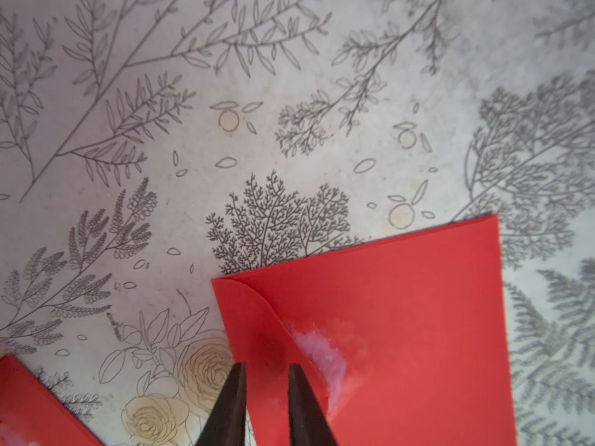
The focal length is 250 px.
> For this image, determine the depth of point (x=2, y=166).
A: 0.048 m
B: 0.089 m
B
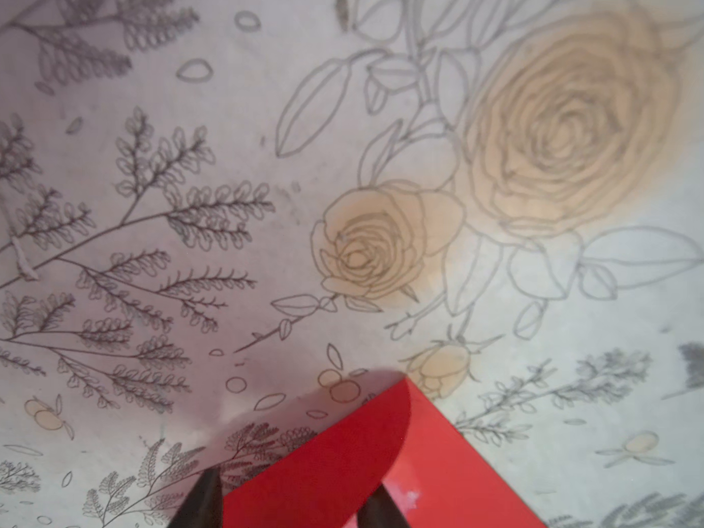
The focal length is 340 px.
> For this image, determine the depth of point (x=673, y=257).
A: 0.088 m
B: 0.336 m
C: 0.215 m
D: 0.138 m
A
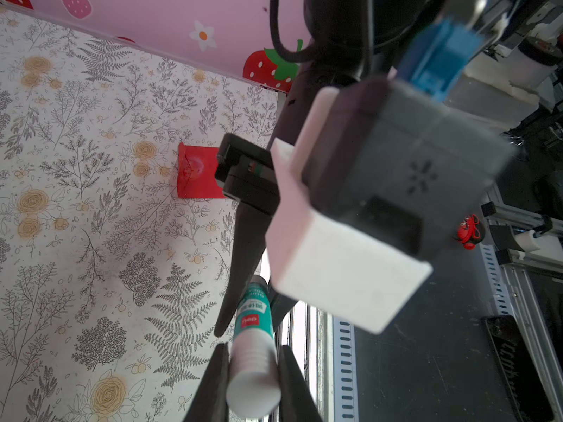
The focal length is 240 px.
> For this image, determine the depth of point (x=88, y=144).
A: 0.660 m
B: 1.835 m
C: 0.396 m
D: 1.101 m
C
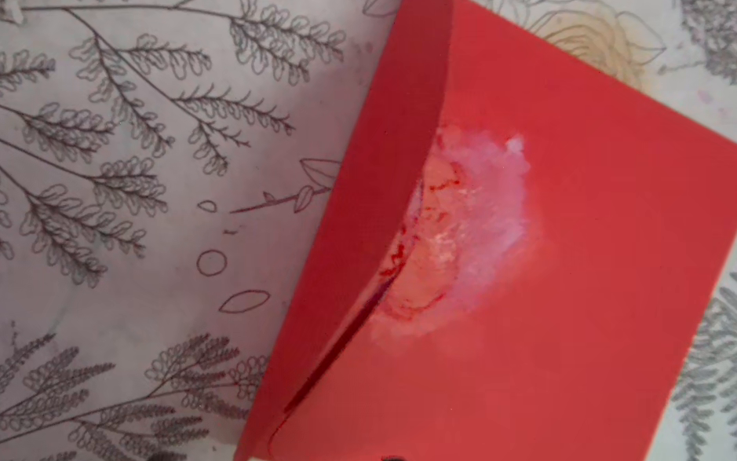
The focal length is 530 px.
> For this image, determine the depth of point (x=603, y=350).
A: 0.034 m
B: 0.071 m
C: 0.148 m
C
